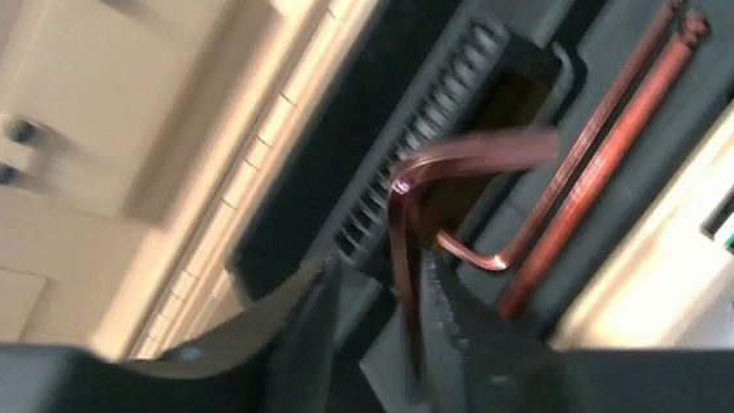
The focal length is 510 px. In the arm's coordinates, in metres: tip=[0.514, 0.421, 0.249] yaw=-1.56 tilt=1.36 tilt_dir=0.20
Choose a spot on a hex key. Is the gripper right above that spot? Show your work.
Hex key: pixel (498, 261)
Going straight down, the gripper lands at: (535, 309)
Offset right in the image: about -0.014 m
Offset up in the image: about 0.022 m
Image right, in the arm's axes = (cos(yaw), sin(yaw)) = (cos(-1.56), sin(-1.56)) = (0.011, -1.000)
Image up, in the arm's axes = (-sin(yaw), cos(yaw)) = (1.000, 0.011)
Move = offset right * image right + offset up * image up = -0.014 * (0.011, -1.000) + 0.022 * (1.000, 0.011) = (0.022, 0.014) m
Target = tip + move = (0.514, 0.421) + (0.022, 0.014) = (0.536, 0.435) m
Length of the move = sqrt(0.022^2 + 0.014^2) = 0.026 m
Lined up (within 0.02 m)? 0.026 >= 0.02, so no
